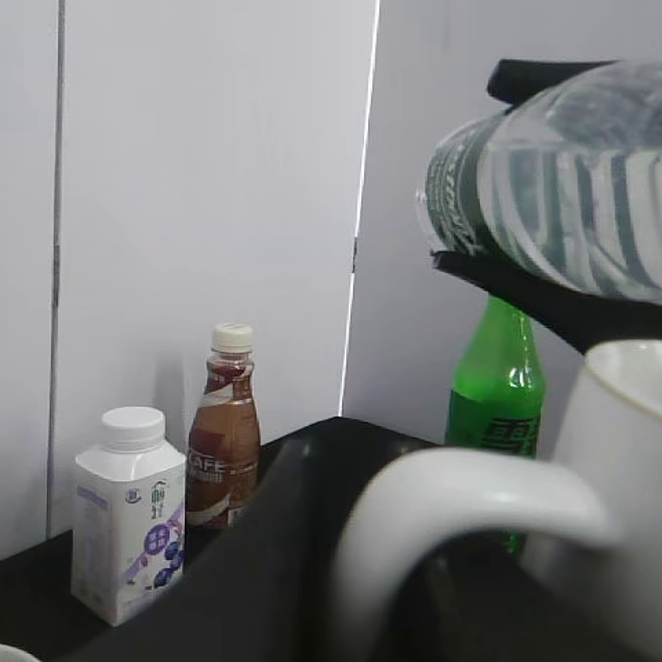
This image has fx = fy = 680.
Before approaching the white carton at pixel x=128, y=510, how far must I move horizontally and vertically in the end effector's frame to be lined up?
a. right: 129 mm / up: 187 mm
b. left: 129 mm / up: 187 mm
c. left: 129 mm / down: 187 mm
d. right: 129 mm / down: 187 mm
c.
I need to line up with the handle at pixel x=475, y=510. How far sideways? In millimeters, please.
right: 14 mm
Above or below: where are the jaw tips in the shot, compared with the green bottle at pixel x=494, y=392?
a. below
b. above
a.
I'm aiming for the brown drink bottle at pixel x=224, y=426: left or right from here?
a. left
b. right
a.
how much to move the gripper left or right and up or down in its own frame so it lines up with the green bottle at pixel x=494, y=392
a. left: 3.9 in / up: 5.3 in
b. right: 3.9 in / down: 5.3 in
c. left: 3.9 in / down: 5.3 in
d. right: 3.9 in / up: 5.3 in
b.
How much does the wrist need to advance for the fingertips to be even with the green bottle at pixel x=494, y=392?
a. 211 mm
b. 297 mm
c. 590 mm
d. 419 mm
b.
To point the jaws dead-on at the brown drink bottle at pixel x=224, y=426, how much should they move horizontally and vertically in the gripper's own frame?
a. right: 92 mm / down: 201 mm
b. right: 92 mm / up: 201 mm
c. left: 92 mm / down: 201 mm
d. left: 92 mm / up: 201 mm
c.
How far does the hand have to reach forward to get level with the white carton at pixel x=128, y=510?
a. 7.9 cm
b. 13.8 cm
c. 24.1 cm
c.
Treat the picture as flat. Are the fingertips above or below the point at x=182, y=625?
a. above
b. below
a.
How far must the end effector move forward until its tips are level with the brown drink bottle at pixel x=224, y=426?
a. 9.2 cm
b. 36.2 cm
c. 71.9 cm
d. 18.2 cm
b.
